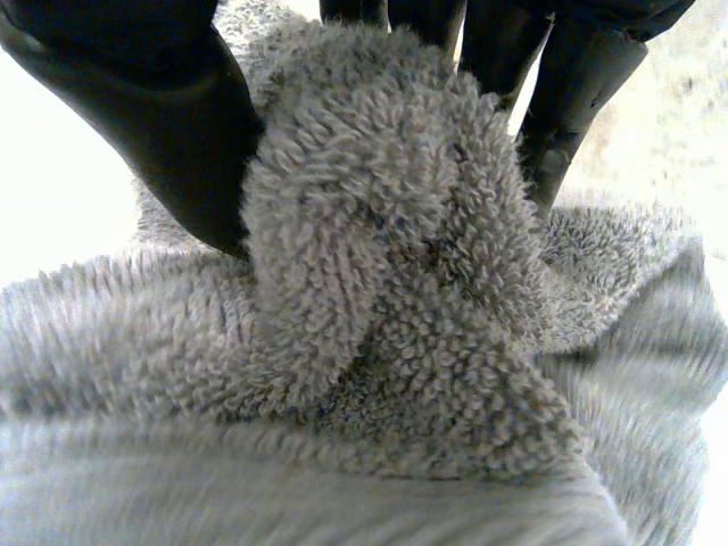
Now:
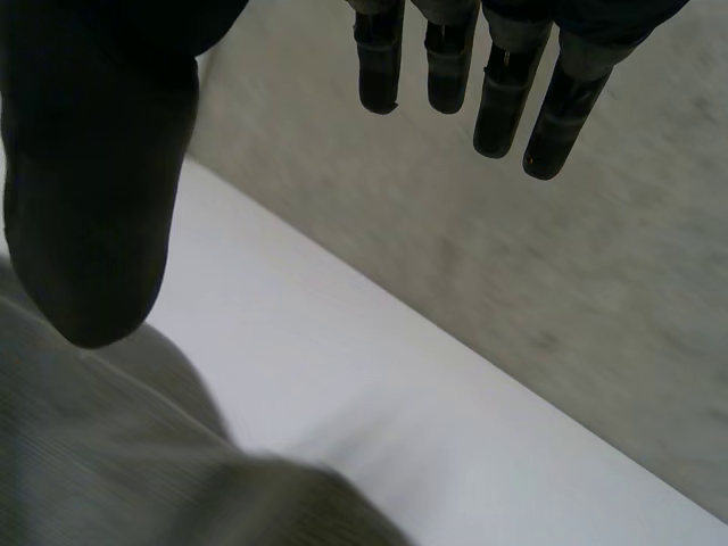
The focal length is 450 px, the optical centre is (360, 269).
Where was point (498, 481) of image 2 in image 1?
out of view
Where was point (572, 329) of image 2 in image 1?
out of view
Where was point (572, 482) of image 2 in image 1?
out of view
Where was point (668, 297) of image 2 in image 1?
out of view
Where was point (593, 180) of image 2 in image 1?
out of view
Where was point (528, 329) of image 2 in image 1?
out of view
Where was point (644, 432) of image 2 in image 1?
out of view
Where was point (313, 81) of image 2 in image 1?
out of view
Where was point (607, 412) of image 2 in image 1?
out of view
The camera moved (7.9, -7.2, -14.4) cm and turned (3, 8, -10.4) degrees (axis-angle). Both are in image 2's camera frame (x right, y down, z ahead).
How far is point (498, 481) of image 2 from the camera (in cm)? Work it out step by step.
In image 1: out of view, so can't triangulate
Depth by eye ≈ 44.0 cm
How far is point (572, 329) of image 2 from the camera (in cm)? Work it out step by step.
In image 1: out of view, so can't triangulate
Depth by eye ≈ 58.6 cm
